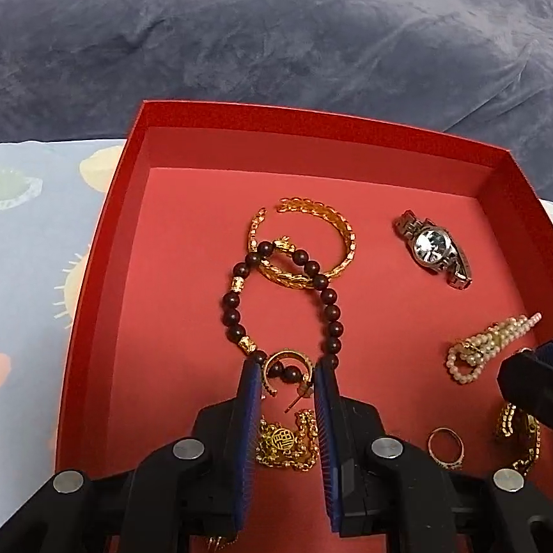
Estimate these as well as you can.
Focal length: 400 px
| the watch size along longest axis | 6 cm. |
| range the shallow red cardboard tray near (x=151, y=355) to the watch near (x=435, y=251) | 16 cm. |
| distance camera to the watch | 22 cm. |
